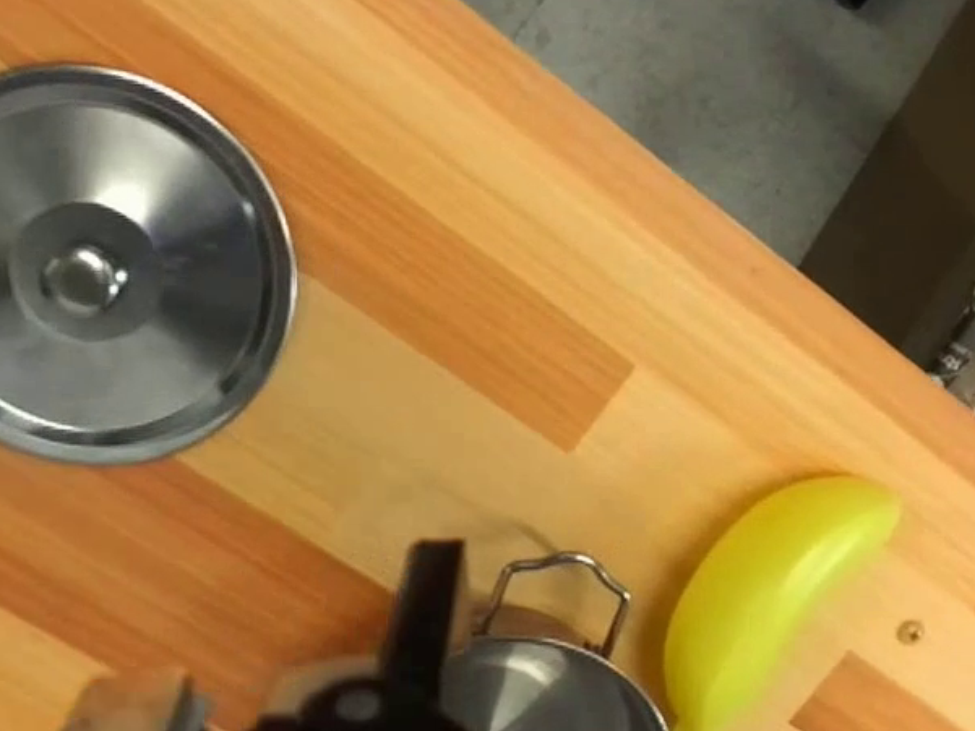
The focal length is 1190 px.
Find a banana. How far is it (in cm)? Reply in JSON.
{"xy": [813, 529], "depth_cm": 32.7}
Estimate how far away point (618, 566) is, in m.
0.338
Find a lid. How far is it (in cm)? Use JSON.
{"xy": [85, 273], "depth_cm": 29.2}
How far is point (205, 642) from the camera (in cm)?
32.6
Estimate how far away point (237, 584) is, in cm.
32.3
